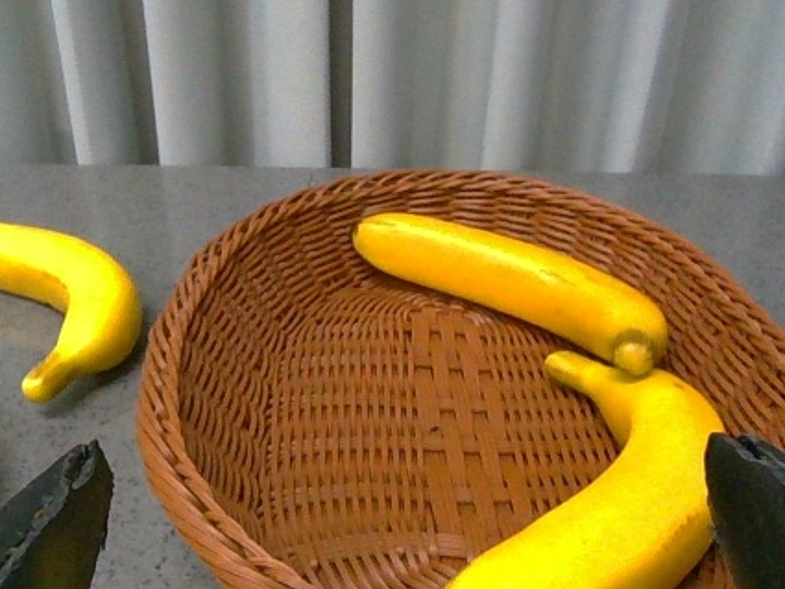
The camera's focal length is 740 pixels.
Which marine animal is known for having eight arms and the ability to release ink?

The octopus

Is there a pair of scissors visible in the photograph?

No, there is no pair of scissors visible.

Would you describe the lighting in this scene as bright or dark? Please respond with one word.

Bright

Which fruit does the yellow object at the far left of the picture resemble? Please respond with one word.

Banana

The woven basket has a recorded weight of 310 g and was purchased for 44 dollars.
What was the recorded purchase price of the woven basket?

44 dollars

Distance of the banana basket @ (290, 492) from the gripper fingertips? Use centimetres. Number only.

20.2

